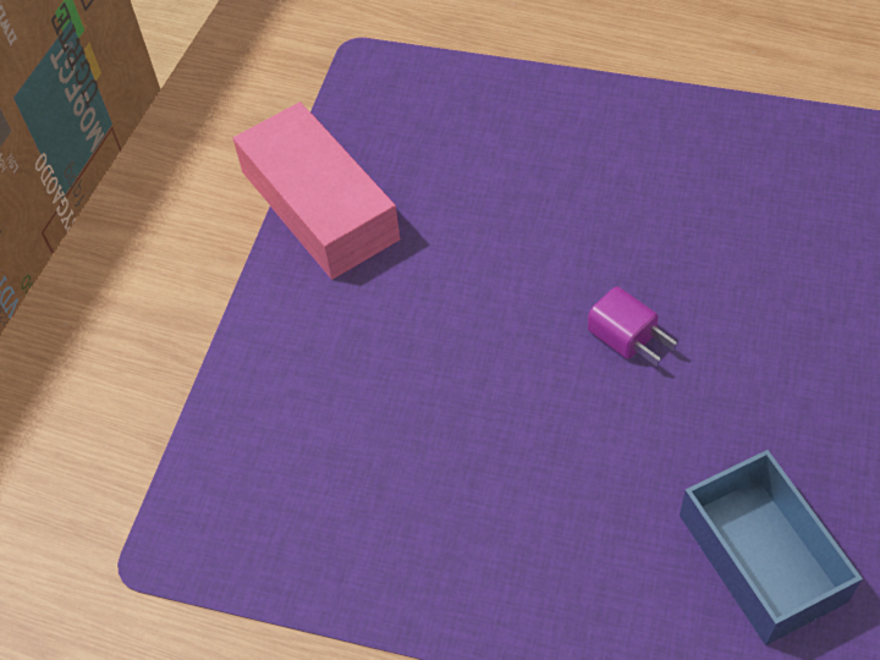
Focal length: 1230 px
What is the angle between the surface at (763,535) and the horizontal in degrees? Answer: 0
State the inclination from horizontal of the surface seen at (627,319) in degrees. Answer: 1
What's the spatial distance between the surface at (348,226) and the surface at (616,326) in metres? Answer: 0.148
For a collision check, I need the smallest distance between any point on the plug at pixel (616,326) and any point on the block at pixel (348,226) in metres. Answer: 0.117
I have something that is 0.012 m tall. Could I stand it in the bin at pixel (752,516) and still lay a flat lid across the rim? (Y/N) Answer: Y
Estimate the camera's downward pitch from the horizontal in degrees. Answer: 56
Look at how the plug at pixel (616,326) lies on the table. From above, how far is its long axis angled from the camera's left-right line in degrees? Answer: 45
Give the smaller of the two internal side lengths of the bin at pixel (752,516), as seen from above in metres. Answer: 0.040
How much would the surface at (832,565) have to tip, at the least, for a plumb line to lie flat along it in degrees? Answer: 0
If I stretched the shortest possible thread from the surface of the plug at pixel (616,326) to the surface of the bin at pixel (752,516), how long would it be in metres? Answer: 0.071
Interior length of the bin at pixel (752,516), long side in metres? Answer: 0.066
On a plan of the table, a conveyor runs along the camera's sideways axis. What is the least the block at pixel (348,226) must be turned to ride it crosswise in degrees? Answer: 30
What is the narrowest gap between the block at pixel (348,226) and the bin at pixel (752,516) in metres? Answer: 0.215
